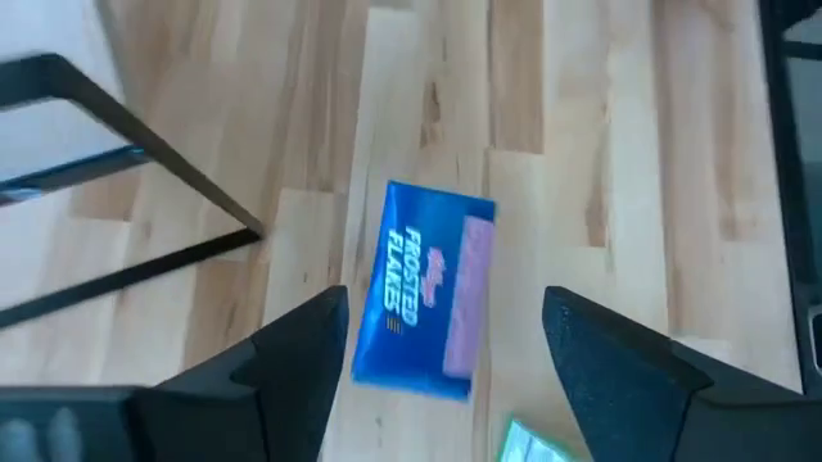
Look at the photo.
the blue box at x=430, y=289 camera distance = 15 centimeters
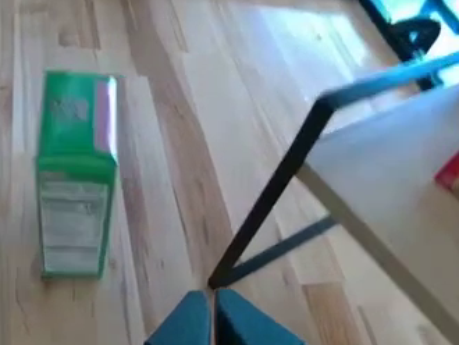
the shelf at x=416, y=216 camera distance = 22 centimeters
